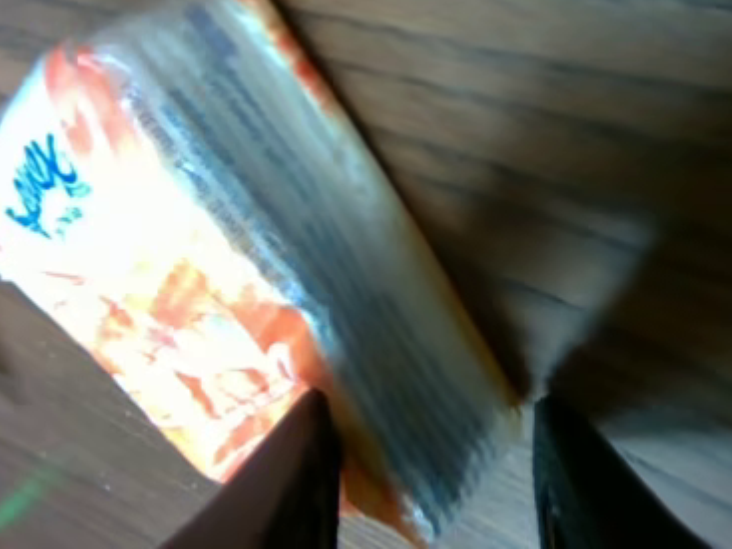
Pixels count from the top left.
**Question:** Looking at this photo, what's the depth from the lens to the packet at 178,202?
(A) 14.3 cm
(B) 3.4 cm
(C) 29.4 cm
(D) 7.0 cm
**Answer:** D

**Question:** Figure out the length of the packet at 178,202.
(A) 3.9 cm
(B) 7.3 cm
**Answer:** B

